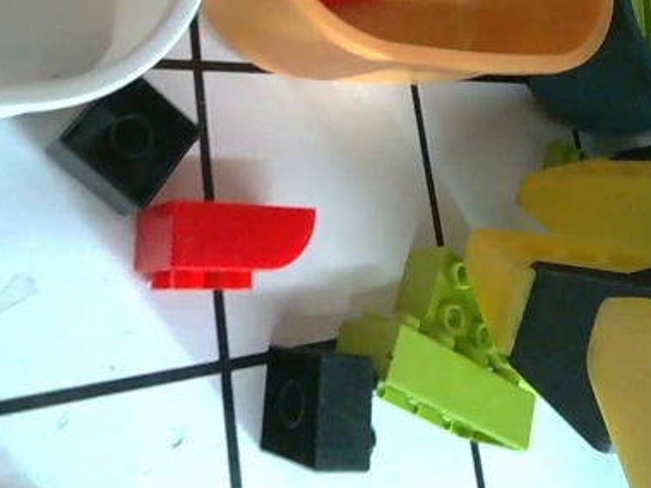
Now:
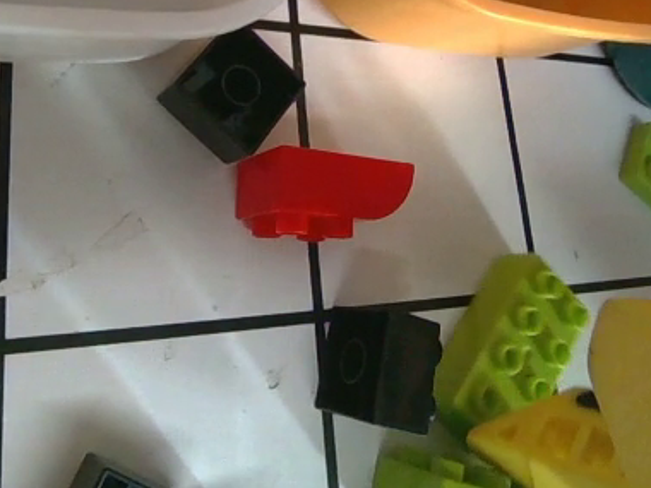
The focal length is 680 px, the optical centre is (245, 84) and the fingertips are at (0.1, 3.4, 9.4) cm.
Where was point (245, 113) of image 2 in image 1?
[137, 166]
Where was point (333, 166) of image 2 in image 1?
[229, 219]
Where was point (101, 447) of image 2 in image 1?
out of view
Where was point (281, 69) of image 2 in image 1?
[175, 117]
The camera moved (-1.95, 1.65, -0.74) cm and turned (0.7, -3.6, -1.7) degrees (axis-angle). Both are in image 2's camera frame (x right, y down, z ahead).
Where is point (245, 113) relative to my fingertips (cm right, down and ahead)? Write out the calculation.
Match in image 1: (137, 166)
Lens distortion: small
Without the rotation = (137, 166) rotated by (-0.7, 3.6, 1.7) degrees = (178, 171)
Shift in x = 178 − 245 = -67 px
Pixels from centre = 178 − 245 = -67 px
Depth = (focal length × move right − pixels from centre × move ahead) ÷ shift = (680 × (-1.95) − (-67) × (-0.74)) ÷ (-67) = (-1326 − 49.58) ÷ (-67) = -1375.58 ÷ (-67) = 20.5 cm
Right of the camera = (x − centre x) × depth ÷ focal length = (245 − 245) × 20.5 ÷ 680 = 0.0 cm
Down from the camera = (y − centre y) × depth ÷ focal length = (113 − 84) × 20.5 ÷ 680 = 0.9 cm
From the fingertips = (right, down, depth) − fingertips = (0.0, 0.9, 20.5) − (0.1, 3.4, 9.4) = (-0.1, -2.5, 11.1) cm
Between the fingers? no
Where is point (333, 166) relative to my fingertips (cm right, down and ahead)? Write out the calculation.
Match in image 1: (229, 219)
Lens distortion: small
Without the rotation = (229, 219) rotated by (-0.7, 3.6, 1.7) degrees = (268, 228)
Shift in x = 268 − 333 = -65 px
Pixels from centre = 268 − 245 = 23 px
Depth = (focal length × move right − pixels from centre × move ahead) ÷ shift = (680 × (-1.95) − 23 × (-0.74)) ÷ (-65) = (-1326 − (-17.02)) ÷ (-65) = -1308.98 ÷ (-65) = 20.1 cm
Right of the camera = (x − centre x) × depth ÷ focal length = (333 − 245) × 20.1 ÷ 680 = 2.6 cm
Down from the camera = (y − centre y) × depth ÷ focal length = (166 − 84) × 20.1 ÷ 680 = 2.4 cm
From the fingertips = (right, down, depth) − fingertips = (2.6, 2.4, 20.1) − (0.1, 3.4, 9.4) = (2.5, -1.0, 10.7) cm
Between the fingers? no
